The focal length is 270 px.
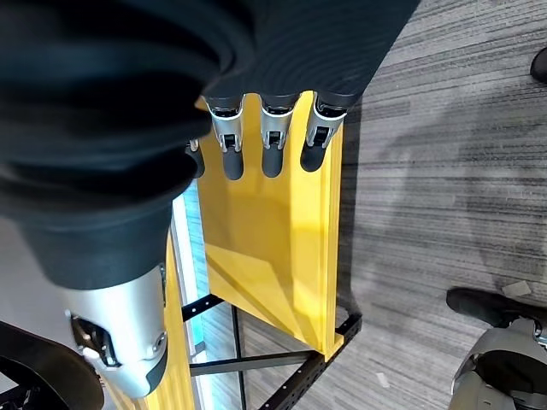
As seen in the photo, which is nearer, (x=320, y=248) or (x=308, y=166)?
(x=308, y=166)

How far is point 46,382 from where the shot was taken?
304 millimetres

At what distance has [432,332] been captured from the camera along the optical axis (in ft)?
2.037

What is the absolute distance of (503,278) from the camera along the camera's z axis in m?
0.518

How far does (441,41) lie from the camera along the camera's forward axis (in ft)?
1.655

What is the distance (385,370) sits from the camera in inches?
28.29

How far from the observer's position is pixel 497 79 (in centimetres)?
46.7

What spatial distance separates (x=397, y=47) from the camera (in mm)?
549

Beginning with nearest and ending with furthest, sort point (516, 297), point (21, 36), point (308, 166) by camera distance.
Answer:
point (21, 36), point (308, 166), point (516, 297)

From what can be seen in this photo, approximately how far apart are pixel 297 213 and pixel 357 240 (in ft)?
0.745

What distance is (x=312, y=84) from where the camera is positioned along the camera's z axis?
89mm

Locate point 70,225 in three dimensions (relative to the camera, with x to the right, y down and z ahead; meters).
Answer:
(-0.034, 0.001, 0.048)

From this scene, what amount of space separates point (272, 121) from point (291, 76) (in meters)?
0.064

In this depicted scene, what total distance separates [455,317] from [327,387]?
1.558ft

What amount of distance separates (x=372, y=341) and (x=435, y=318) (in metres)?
0.182

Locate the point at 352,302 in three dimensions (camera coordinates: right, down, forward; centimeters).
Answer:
(25.2, 23.2, 74.2)

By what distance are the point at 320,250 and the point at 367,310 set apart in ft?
0.980

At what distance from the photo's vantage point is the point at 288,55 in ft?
0.242

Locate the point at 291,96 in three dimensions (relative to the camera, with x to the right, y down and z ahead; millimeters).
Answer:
(13, -52, 115)

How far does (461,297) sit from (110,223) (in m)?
0.694

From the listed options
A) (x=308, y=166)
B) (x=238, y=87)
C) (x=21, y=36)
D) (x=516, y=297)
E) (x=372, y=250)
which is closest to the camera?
(x=21, y=36)

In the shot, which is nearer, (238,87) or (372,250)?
(238,87)

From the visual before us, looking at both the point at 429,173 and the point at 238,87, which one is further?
the point at 429,173
